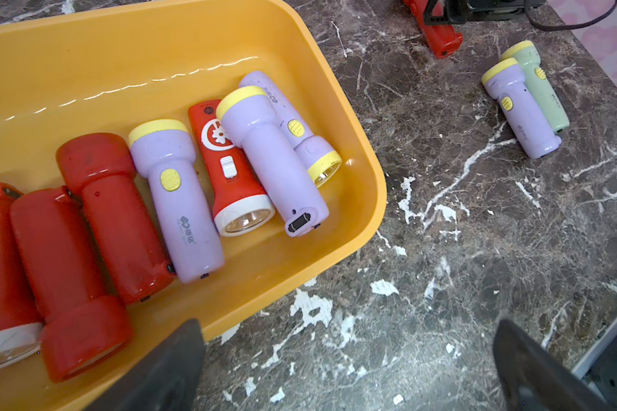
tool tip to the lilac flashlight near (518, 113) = 358 mm
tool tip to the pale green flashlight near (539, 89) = 393 mm
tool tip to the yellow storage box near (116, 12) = 286 mm
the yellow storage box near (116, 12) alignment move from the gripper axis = left: 184 mm, up: 83 mm
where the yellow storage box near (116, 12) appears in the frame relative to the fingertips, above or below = above
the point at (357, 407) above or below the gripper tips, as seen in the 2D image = below
